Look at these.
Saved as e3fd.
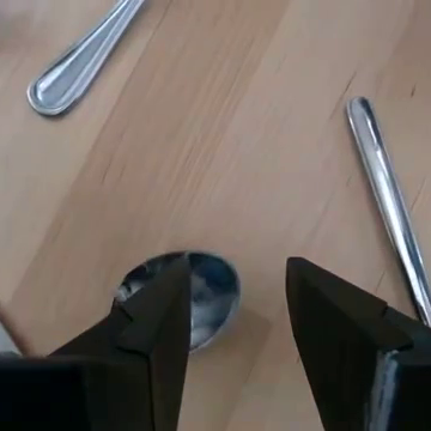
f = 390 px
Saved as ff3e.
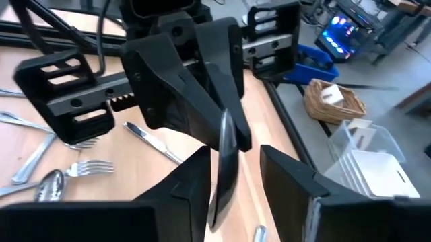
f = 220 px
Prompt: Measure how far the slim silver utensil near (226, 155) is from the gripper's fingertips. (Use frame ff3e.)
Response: 2.6 cm

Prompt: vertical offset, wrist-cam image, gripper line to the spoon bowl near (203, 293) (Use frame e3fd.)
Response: 1.8 cm down

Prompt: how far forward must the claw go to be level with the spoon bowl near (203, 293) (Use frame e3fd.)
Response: 2.1 cm

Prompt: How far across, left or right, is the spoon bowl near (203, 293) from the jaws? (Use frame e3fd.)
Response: 1.0 cm left

